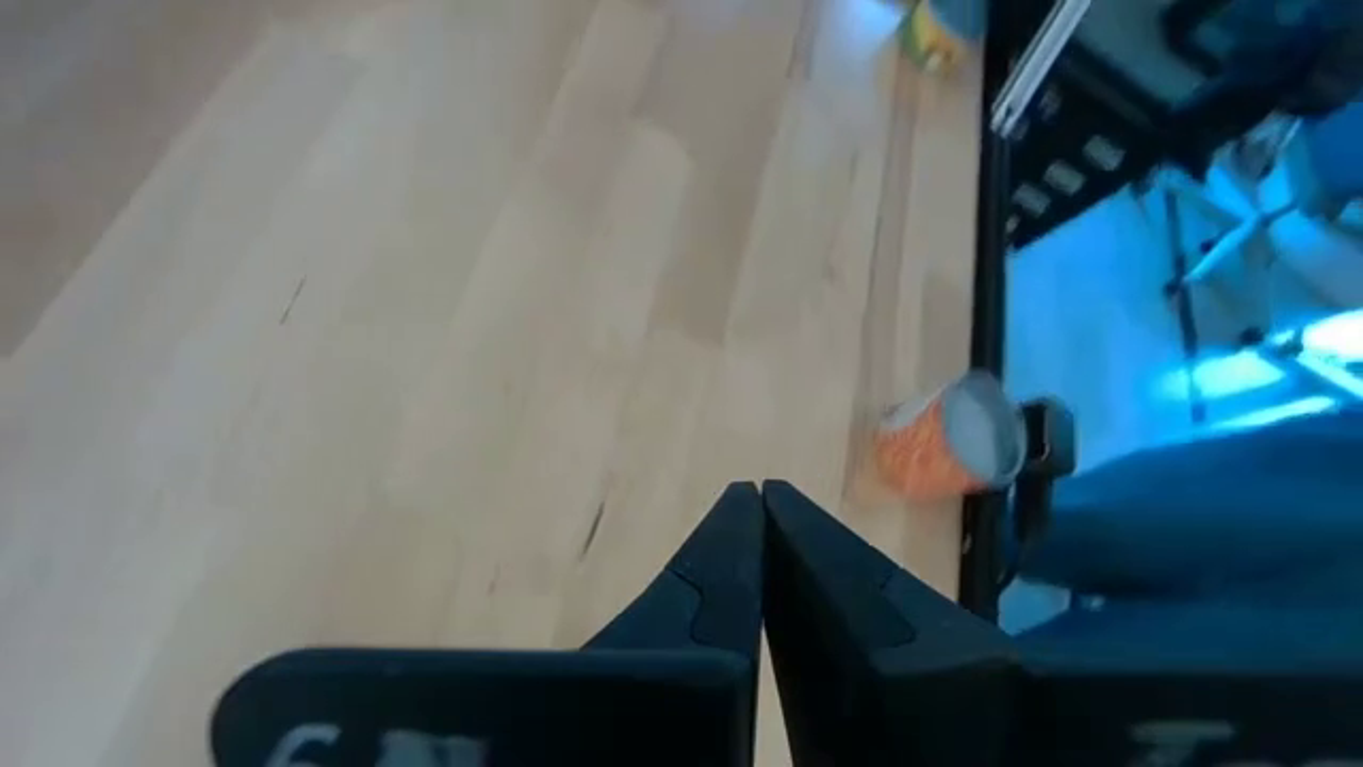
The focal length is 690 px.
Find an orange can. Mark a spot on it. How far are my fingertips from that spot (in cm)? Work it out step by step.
Where the fingertips would meet: pixel (751, 511), depth ≈ 11.0 cm
Orange can: pixel (950, 435), depth ≈ 38.5 cm
Ahead = object depth - fingertip depth = 38.5 - 11.0 = 27.5 cm
Right of the fingertips ≈ 13.7 cm
Down from the fingertips ≈ 0.6 cm
Total distance = √(ahead² + right² + down²) = √(27.5² + 13.7² + 0.6²) = 30.7 cm
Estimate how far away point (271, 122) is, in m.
0.33
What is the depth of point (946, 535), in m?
0.43
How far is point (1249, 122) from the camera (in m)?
0.67
